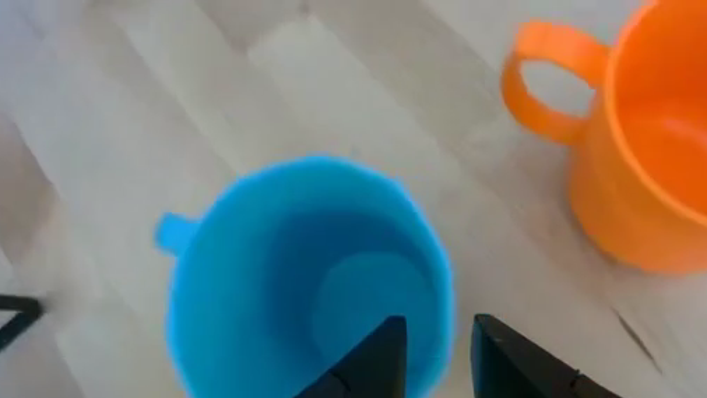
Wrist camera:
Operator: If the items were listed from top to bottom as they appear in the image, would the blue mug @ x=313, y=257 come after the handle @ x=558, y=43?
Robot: yes
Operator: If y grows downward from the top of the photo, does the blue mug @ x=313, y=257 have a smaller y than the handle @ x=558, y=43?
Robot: no
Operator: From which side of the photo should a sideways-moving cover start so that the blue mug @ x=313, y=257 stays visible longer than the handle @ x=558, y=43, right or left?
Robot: right
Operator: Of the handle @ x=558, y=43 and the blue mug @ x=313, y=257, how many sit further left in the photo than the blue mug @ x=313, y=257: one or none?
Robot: none
